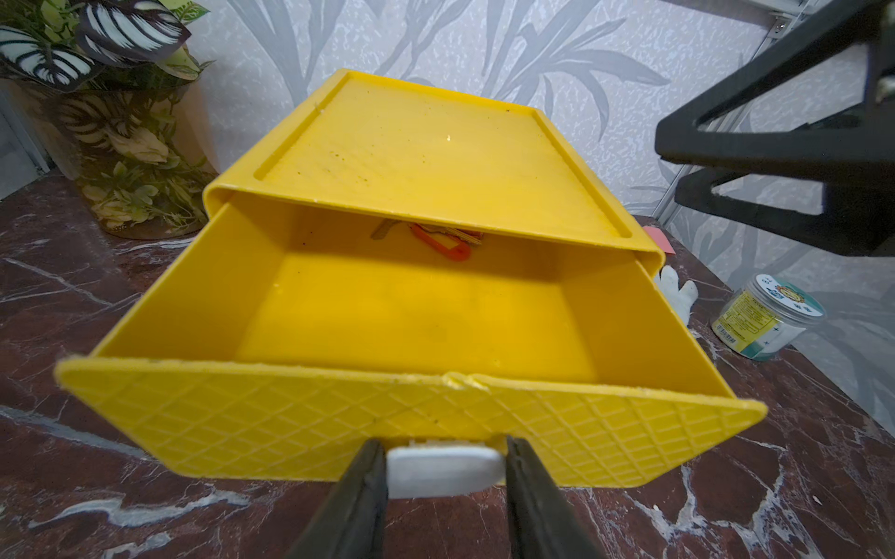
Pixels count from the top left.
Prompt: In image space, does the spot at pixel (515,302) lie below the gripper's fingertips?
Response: No.

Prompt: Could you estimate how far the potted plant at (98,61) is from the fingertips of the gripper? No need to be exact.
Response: Distance is 0.39 m.

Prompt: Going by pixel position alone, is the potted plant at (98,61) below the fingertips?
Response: No.

